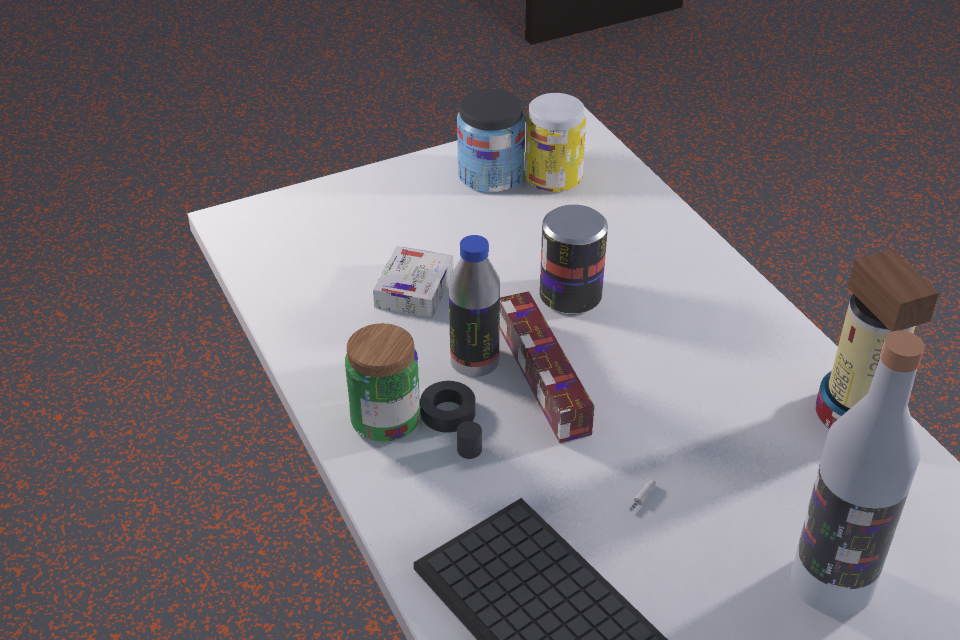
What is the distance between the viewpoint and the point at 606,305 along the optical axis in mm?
1458

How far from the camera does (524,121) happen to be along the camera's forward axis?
5.220 ft

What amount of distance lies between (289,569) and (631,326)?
838 mm

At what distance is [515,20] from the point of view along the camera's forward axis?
3387 millimetres

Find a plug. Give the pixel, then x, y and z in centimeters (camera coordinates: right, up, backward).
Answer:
[643, 494], at (16.2, -17.3, -122.8)

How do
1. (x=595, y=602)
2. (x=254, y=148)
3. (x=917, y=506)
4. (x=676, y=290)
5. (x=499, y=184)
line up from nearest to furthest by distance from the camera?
(x=595, y=602) < (x=917, y=506) < (x=676, y=290) < (x=499, y=184) < (x=254, y=148)

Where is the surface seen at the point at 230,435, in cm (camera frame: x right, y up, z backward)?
(-44.6, -20.6, -221.6)

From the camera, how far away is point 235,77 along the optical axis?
10.363ft

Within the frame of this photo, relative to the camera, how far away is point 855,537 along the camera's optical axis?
1058mm

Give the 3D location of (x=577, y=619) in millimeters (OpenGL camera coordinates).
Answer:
(87, -267, -1107)

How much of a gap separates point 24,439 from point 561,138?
1.201 meters

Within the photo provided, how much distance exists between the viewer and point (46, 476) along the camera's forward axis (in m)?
2.143

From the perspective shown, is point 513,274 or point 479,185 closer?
point 513,274

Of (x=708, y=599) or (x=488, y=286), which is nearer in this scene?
(x=708, y=599)

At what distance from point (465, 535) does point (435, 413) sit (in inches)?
6.35

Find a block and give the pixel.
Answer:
(892, 290)

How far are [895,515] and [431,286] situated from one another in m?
0.602

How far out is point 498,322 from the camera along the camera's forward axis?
1339 millimetres

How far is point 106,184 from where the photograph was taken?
280.3cm
